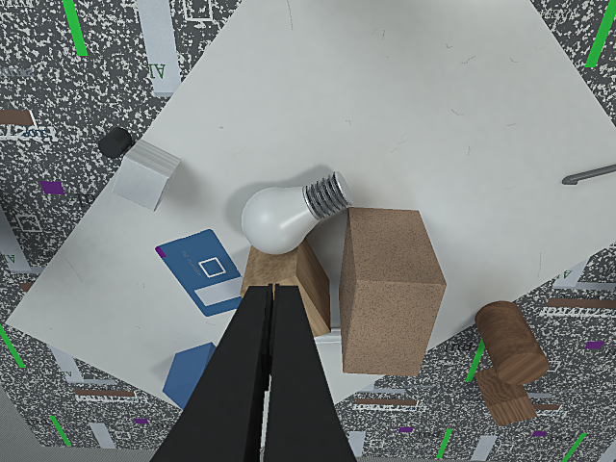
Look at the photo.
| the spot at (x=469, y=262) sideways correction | 145 millimeters right |
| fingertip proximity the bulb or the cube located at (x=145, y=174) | the bulb |
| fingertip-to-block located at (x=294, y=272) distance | 140 millimeters |
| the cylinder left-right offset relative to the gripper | 172 millimeters right |
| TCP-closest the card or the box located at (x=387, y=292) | the box |
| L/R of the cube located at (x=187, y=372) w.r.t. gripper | left |
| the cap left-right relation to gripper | left |
